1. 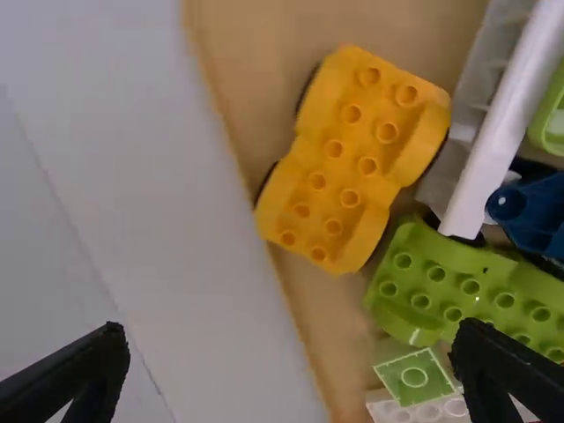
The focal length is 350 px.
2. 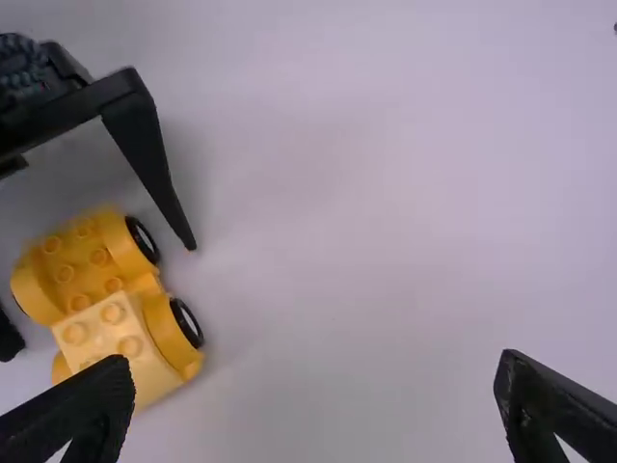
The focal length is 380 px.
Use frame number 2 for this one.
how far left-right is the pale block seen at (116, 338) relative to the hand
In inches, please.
Left 3.2 inches.

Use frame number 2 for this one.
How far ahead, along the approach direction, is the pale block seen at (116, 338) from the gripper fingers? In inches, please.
2.0 inches.

